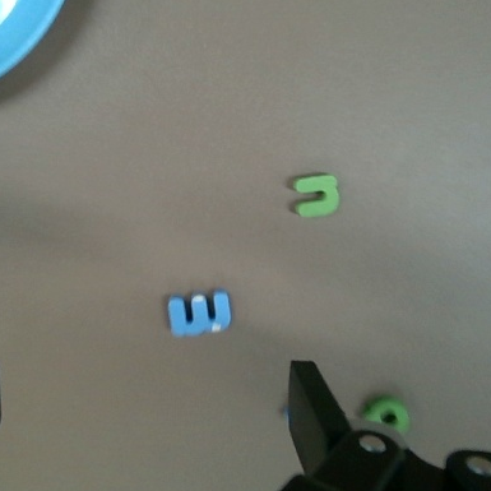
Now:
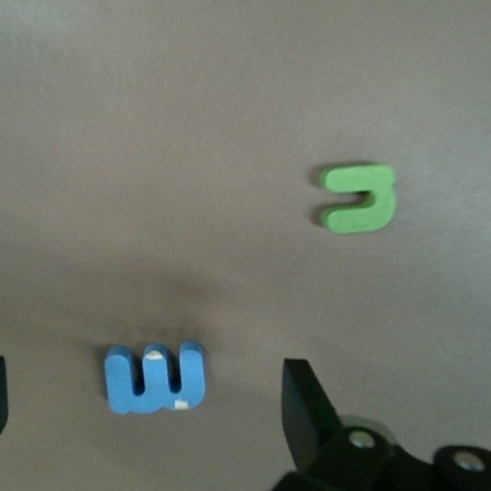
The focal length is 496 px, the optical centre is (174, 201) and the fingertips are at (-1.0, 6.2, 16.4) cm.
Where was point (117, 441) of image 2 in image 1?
[178, 354]
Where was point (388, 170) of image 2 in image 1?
[333, 177]
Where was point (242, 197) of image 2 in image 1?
[246, 198]
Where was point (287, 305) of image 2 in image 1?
[278, 263]
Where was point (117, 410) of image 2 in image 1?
[177, 334]
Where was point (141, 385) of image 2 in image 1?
[191, 317]
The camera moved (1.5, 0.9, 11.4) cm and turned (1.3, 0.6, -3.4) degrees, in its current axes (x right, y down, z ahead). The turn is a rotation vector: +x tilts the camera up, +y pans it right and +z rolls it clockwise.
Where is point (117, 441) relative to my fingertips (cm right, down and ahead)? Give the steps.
Match in image 1: (178, 354)
Lens distortion: small
Without the rotation = (178, 354) rotated by (-1.3, -0.6, 3.4) degrees = (163, 366)
Parallax in y = 366 − 441 = -75 px
Pixels from centre = 366 − 201 = 165 px
Depth = (focal length × move down − pixels from centre × move ahead) ÷ parallax = (496 × 0.9 − 165 × 11.4) ÷ (-75) = (446.4 − 1881) ÷ (-75) = -1434.6 ÷ (-75) = 19.1 cm
Right of the camera = (x − centre x) × depth ÷ focal length = (117 − 174) × 19.1 ÷ 496 = -2.2 cm
Down from the camera = (y − centre y) × depth ÷ focal length = (441 − 201) × 19.1 ÷ 496 = 9.2 cm
From the fingertips = (right, down, depth) − fingertips = (-2.2, 9.2, 19.1) − (-1.0, 6.2, 16.4) = (-1.2, 3.0, 2.7) cm
Between the fingers? no
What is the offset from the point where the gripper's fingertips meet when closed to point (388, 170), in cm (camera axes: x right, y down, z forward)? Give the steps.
Match in image 1: (333, 177)
Lens distortion: small
Without the rotation = (333, 177) rotated by (-1.3, -0.6, 3.4) degrees = (328, 198)
Parallax in x = 328 − 388 = -60 px
Pixels from centre = 328 − 174 = 154 px
Depth = (focal length × move right − pixels from centre × move ahead) ÷ parallax = (496 × 1.5 − 154 × 11.4) ÷ (-60) = (744 − 1755.6) ÷ (-60) = -1011.6 ÷ (-60) = 16.9 cm
Right of the camera = (x − centre x) × depth ÷ focal length = (388 − 174) × 16.9 ÷ 496 = 7.3 cm
Down from the camera = (y − centre y) × depth ÷ focal length = (170 − 201) × 16.9 ÷ 496 = -1.1 cm
From the fingertips = (right, down, depth) − fingertips = (7.3, -1.1, 16.9) − (-1.0, 6.2, 16.4) = (8.3, -7.3, 0.5) cm
Between the fingers? no
